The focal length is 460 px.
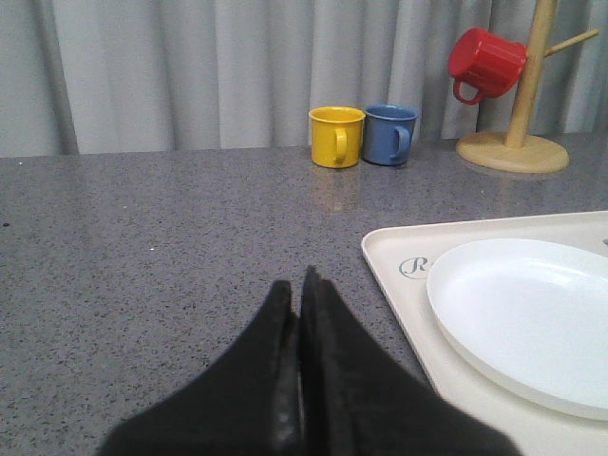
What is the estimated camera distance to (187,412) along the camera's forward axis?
0.062m

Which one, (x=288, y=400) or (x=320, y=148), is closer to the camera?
(x=288, y=400)

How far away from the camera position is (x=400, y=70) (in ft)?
2.265

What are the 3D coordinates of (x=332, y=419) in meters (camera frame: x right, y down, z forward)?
(0.004, 0.031, 0.069)

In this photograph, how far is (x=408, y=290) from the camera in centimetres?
38.3

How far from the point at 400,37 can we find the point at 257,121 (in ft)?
0.783

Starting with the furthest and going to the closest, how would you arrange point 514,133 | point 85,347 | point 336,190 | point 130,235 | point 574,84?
point 574,84 → point 514,133 → point 336,190 → point 130,235 → point 85,347

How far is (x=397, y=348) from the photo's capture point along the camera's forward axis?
32.6 cm

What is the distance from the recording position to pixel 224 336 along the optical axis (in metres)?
0.332

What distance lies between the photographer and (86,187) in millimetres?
566

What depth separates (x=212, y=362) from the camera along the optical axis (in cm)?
30.7

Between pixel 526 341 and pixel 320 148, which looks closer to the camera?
pixel 526 341

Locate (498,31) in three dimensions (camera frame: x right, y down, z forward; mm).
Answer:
(300, -271, 728)

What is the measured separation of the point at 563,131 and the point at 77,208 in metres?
0.749

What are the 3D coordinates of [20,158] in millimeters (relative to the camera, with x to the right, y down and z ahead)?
(-395, -68, 653)

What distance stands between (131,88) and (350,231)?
0.380 meters

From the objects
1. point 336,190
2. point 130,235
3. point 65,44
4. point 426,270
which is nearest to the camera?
point 426,270

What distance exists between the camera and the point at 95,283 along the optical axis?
0.390 meters

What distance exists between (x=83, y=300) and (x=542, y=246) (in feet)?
1.269

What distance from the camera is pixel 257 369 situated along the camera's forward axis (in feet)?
0.249

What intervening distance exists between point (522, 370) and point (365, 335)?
0.868ft

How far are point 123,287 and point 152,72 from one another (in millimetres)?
363

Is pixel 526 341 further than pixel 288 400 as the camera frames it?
Yes
